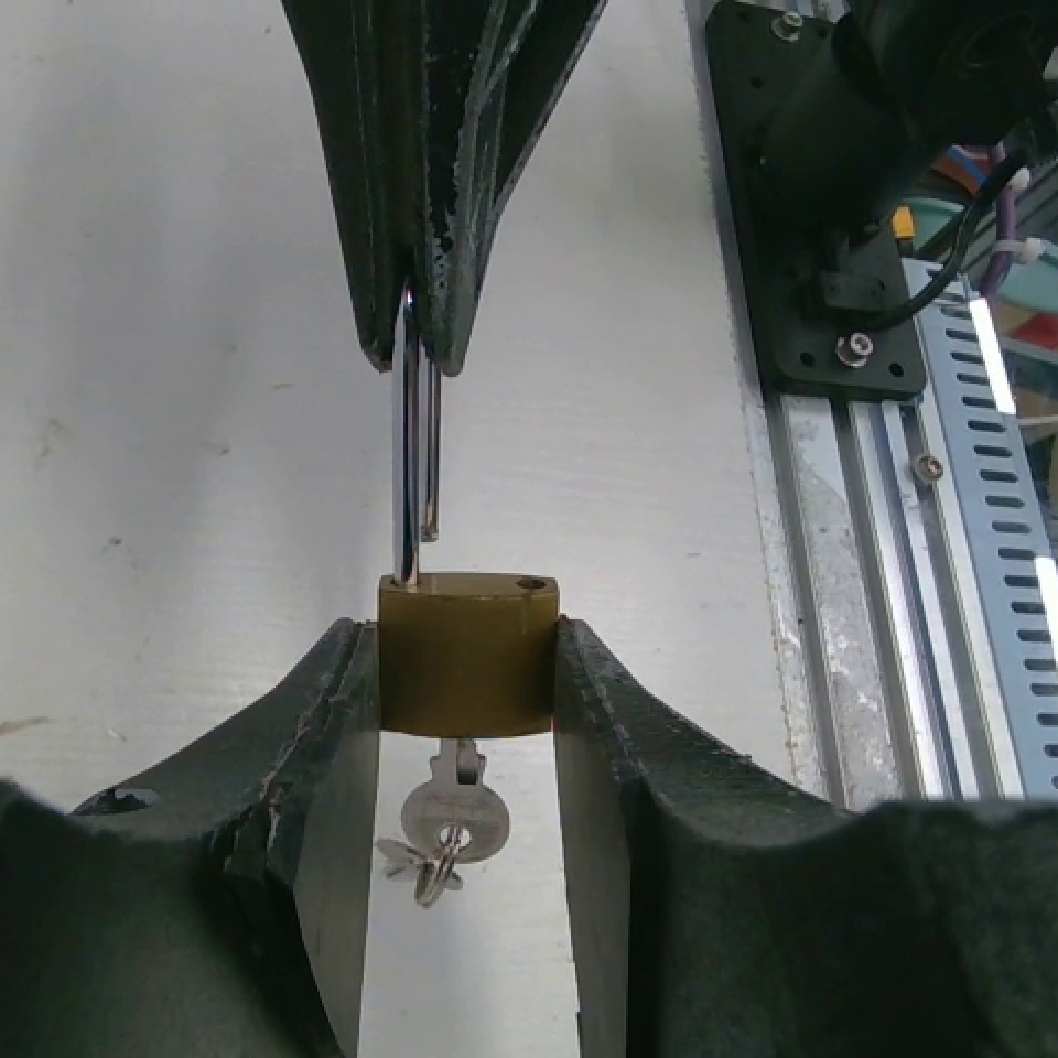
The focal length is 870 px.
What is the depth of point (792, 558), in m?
0.308
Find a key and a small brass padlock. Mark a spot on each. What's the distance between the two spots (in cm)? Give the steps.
Key: at (457, 799), depth ≈ 15.4 cm
Small brass padlock: at (461, 638), depth ≈ 13.8 cm
Offset in the image plane ≈ 3.1 cm
Depth offset = 15.4 − 13.8 = 1.6 cm
Distance = √(offset in the image plane² + depth offset²) = √(3.1² + 1.6²) = 3.5 cm
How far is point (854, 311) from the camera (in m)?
0.335
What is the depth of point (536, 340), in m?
0.311
